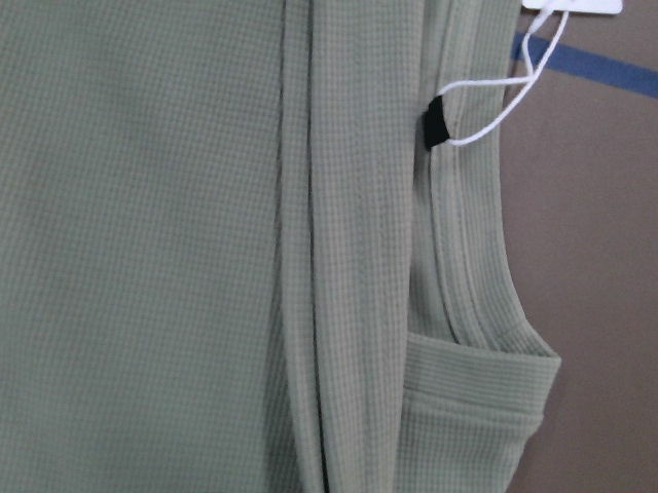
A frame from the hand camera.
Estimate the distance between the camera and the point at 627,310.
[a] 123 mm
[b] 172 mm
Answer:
b
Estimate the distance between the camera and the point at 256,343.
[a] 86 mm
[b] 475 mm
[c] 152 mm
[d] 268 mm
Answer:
c
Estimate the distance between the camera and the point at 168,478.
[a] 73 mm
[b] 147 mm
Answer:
b
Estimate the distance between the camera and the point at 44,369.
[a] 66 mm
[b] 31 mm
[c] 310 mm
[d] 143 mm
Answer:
d
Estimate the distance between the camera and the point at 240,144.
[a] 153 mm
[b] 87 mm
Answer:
a
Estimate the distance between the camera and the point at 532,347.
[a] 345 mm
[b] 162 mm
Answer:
b
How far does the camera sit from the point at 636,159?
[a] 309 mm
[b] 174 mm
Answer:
b
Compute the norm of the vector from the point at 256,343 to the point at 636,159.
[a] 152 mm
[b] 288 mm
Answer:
a
